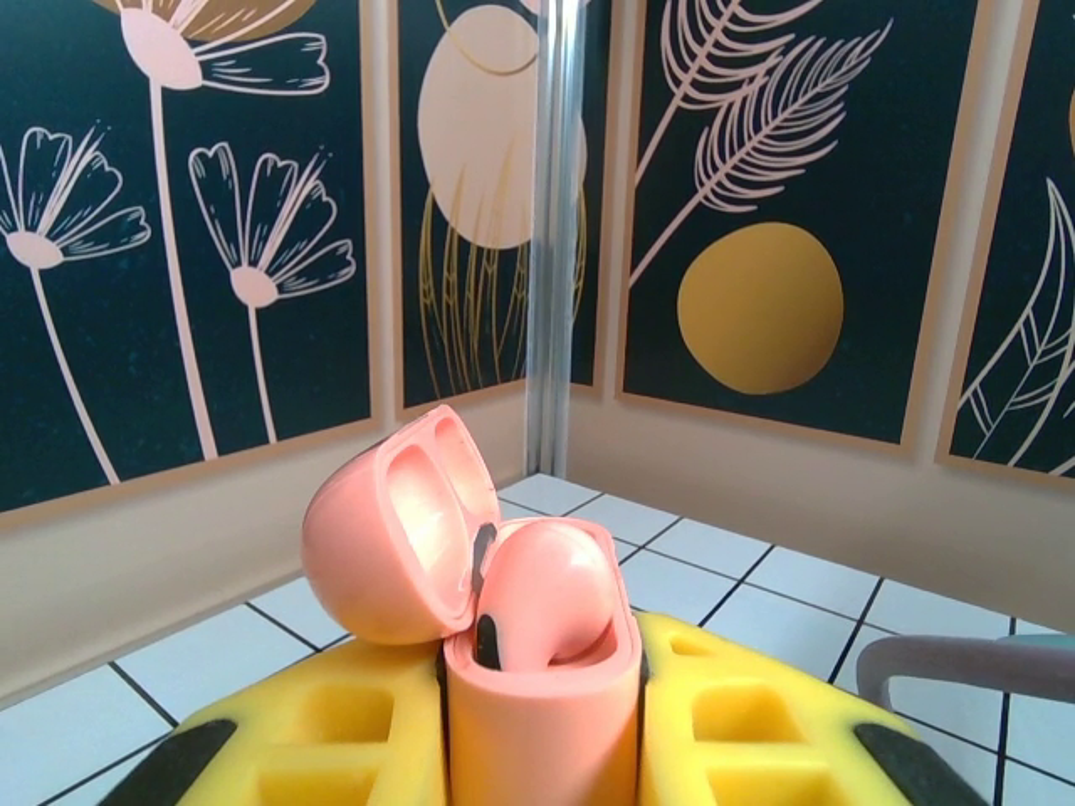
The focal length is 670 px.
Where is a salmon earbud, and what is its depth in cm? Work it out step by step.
Location: (546, 603)
Opposite edges: (481, 595), (617, 595)
Size in pixels = 617 - 481 = 136 px
Actual size ≈ 1.5 cm
Distance from the camera = focal length * actual size / size in pixels = 670 * 1.5 / 136 = 7.4 cm
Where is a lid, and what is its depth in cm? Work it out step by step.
Location: (393, 524)
Opposite edges: (359, 455), (459, 630)
Size in pixels = sqrt((459 - 359)^2 + (630 - 455)^2) = 202 px
Actual size ≈ 2.1 cm
Distance from the camera = focal length * actual size / size in pixels = 670 * 2.1 / 202 = 7.0 cm
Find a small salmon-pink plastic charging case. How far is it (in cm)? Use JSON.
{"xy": [546, 737], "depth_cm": 6.3}
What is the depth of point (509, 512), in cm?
71.7
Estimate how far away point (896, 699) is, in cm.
44.6
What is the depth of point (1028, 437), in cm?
57.6
